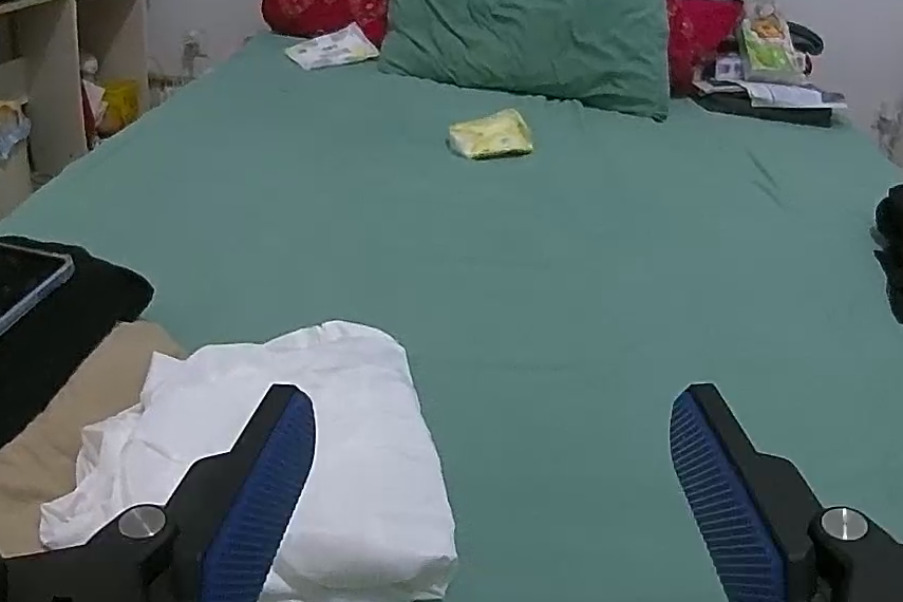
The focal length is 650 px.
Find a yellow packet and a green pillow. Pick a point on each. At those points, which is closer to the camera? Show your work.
Yellow packet: pixel (491, 135), depth ≈ 98.4 cm
Green pillow: pixel (533, 27), depth ≈ 128.2 cm
Comparison: 98.4 < 128.2
Closer to the camera: yellow packet
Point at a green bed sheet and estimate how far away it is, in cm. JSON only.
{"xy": [565, 270], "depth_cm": 69.9}
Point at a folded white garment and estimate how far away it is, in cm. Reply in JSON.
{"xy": [369, 464], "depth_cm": 36.6}
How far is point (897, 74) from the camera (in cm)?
206.4
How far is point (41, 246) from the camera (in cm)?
45.5
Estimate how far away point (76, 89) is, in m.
1.556
